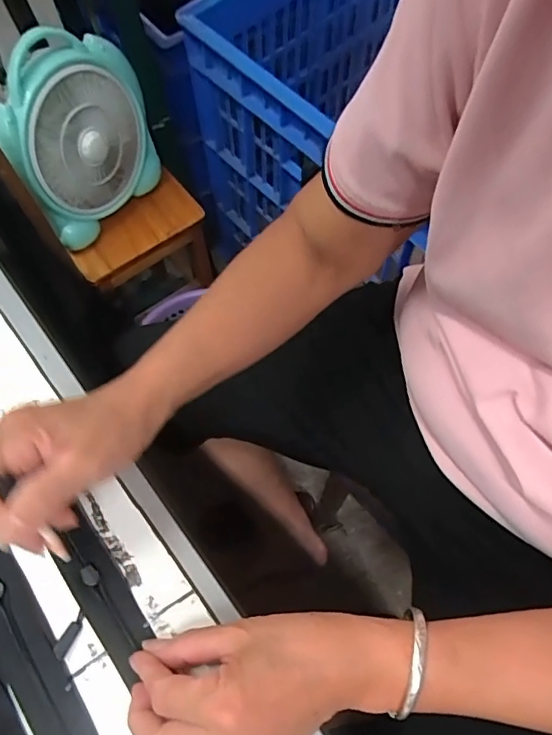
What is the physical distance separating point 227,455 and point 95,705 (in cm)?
36.5

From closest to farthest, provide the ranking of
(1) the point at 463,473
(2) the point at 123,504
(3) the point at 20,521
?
(3) the point at 20,521, (2) the point at 123,504, (1) the point at 463,473

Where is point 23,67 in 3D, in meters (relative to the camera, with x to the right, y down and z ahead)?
(-0.323, -0.362, 0.694)

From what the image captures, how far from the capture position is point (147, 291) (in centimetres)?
127.7

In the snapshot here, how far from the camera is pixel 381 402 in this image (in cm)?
52.1

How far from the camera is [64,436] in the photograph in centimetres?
26.6

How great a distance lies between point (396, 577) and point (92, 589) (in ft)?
2.725

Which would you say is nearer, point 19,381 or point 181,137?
point 19,381

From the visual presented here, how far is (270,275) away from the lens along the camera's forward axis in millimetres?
397

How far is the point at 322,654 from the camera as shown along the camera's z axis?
0.811 ft

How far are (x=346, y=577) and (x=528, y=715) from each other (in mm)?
756

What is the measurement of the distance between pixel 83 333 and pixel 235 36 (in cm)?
64.6

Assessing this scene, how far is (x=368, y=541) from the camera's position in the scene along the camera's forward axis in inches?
40.21

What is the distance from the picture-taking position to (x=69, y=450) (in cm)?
26.3

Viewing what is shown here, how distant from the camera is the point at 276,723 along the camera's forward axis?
0.752 ft

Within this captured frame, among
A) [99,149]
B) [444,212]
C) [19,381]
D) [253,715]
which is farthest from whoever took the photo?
[99,149]

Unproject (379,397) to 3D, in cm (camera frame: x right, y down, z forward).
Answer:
(10.0, 3.9, 52.1)

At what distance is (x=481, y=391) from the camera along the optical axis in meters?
0.343

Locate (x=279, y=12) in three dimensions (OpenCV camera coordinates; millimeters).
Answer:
(-4, -557, 957)

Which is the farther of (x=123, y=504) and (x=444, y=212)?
(x=123, y=504)

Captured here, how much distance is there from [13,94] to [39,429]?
0.612 meters

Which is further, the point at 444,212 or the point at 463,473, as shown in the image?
the point at 463,473

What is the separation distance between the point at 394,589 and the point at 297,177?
0.768 m
